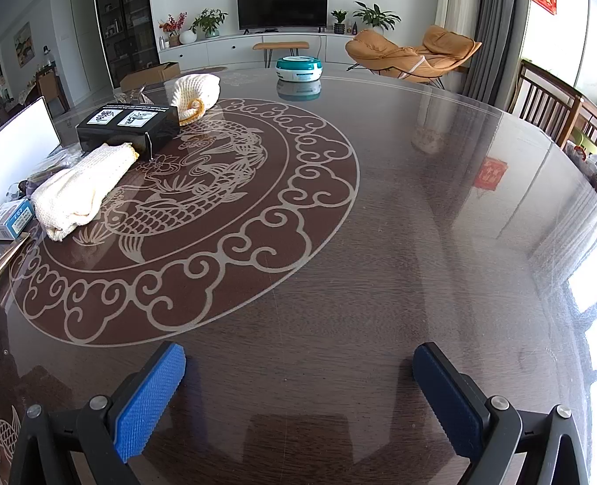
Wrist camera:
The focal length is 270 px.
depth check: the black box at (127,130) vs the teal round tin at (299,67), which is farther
the teal round tin
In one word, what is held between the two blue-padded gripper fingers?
Nothing
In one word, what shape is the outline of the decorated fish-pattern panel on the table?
Round
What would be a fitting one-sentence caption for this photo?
Two gripper fingers with blue pads reach over a glossy dark table in a living space.
